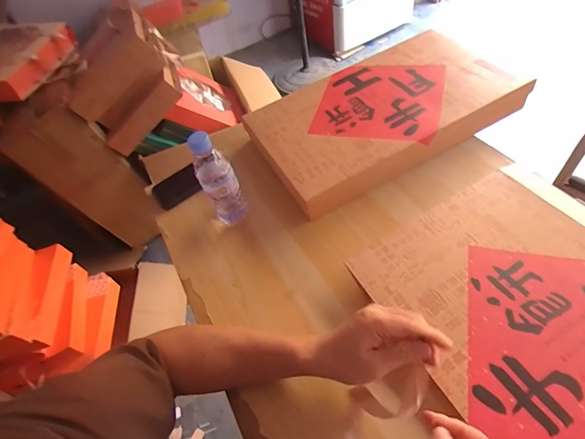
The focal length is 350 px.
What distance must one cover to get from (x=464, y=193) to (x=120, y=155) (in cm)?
115.4

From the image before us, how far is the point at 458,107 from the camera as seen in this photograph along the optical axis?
24.37 inches

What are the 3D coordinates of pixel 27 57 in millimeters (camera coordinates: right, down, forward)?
(-852, -522, 1125)

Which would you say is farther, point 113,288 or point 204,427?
point 113,288

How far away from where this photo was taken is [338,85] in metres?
0.74

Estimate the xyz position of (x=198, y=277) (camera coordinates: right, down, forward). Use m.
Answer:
(-0.158, 0.098, 0.590)

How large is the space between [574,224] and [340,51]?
2.31m

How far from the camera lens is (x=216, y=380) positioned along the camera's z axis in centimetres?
44.7

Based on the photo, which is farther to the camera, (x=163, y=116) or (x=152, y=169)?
(x=152, y=169)

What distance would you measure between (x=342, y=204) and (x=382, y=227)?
3.80 inches

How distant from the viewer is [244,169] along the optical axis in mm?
726

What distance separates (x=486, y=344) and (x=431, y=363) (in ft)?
0.36

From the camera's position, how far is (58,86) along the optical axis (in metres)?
1.12

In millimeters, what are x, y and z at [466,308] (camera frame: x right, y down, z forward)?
(226, 116, 456)

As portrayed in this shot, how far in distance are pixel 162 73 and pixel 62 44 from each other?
0.47 m

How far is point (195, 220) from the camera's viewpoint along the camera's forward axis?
2.175ft

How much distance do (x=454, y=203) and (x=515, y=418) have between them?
295 mm

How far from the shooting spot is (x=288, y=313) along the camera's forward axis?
51.3 centimetres

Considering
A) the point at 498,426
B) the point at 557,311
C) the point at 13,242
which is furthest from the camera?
the point at 13,242

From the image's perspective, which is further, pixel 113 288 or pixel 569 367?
pixel 113 288

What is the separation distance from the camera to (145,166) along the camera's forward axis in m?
1.30

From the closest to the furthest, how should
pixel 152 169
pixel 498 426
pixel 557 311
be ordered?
pixel 498 426
pixel 557 311
pixel 152 169

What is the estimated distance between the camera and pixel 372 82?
0.72m
